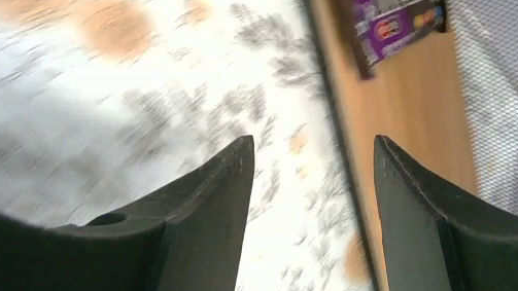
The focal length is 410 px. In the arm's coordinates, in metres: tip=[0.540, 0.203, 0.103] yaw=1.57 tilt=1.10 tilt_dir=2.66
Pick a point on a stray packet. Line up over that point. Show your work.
Stray packet: pixel (388, 8)
Going straight down, the gripper lands at: (208, 134)
Gap right in the image ≈ 0.110 m
Gap up in the image ≈ 0.079 m
Image right, in the arm's axes = (cos(yaw), sin(yaw)) = (cos(1.57), sin(1.57)) = (0.001, 1.000)
Image up, in the arm's axes = (-sin(yaw), cos(yaw)) = (-1.000, 0.001)
Move = gap right × image right + gap up × image up = 0.110 × (0.001, 1.000) + 0.079 × (-1.000, 0.001) = (-0.079, 0.110) m
Target = tip + move = (0.540, 0.203) + (-0.079, 0.110) = (0.461, 0.313) m
Distance to move = √((-0.079)² + 0.110²) = 0.135 m
Lined up before the move (within 0.02 m)? 0.135 ≥ 0.02, so no
